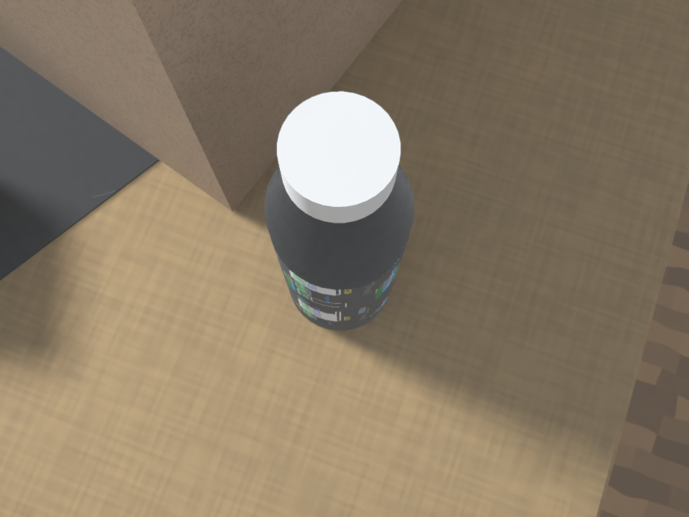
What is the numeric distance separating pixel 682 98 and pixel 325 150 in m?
0.236

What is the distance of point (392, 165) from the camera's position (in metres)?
0.172

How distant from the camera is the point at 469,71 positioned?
1.111 ft

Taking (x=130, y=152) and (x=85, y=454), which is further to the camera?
(x=130, y=152)

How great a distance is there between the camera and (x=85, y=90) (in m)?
0.297

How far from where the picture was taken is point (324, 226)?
18.9cm

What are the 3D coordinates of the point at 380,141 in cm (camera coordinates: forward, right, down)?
(17.4, 0.9, -2.9)

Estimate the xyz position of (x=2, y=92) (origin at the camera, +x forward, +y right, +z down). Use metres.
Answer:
(0.334, -0.160, -0.077)

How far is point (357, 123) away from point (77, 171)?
0.195 metres

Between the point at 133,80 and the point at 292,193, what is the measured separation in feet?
0.287

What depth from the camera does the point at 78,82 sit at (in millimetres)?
293

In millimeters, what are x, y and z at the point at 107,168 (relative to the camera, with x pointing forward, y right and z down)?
(325, -108, -41)

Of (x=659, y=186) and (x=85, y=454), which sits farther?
(x=659, y=186)

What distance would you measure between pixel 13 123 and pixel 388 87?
0.174m

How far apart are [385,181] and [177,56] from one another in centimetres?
7.3

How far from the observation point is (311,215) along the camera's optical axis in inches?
7.15

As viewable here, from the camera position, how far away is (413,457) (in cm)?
29.5

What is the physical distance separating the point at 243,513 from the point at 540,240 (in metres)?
0.171

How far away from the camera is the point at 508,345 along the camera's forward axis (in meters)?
0.307

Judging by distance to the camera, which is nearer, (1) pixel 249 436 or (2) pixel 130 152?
(1) pixel 249 436

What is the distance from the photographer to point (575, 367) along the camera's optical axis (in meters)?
0.304
